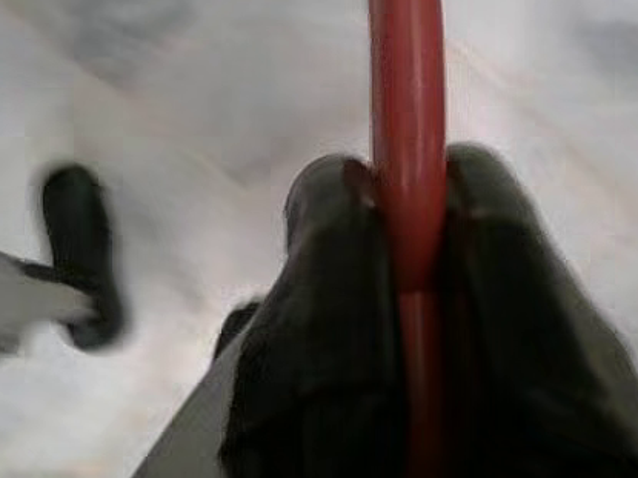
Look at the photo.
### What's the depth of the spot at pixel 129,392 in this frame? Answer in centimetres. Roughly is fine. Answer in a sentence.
It's 63cm away.

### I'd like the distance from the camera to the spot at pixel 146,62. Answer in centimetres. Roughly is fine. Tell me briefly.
59cm.

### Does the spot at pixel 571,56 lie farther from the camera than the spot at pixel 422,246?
Yes

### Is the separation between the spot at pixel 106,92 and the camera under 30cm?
No

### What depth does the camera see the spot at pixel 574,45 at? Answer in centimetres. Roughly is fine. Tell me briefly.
Estimated at 58cm.

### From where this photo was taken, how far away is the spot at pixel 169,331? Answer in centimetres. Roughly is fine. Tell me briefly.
Close to 63cm.

